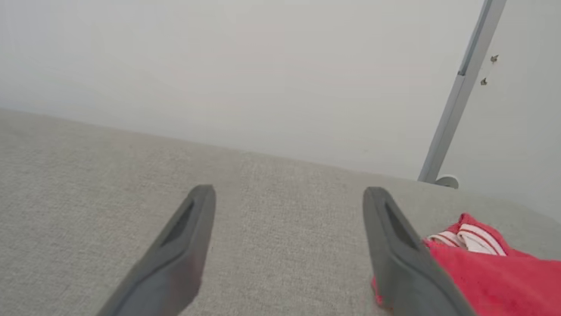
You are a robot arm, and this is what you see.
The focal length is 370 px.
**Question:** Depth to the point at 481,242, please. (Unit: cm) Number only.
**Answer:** 31.0

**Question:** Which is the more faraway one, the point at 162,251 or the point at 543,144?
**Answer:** point at 543,144

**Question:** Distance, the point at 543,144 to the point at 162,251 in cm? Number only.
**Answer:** 74.9

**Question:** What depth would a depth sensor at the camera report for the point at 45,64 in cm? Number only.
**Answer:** 57.1

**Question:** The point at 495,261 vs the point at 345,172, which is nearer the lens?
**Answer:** point at 495,261

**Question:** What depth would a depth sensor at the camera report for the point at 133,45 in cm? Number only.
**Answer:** 54.8

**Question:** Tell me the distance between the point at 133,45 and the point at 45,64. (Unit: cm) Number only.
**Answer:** 15.0

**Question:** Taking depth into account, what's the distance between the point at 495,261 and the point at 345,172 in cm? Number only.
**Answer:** 19.3

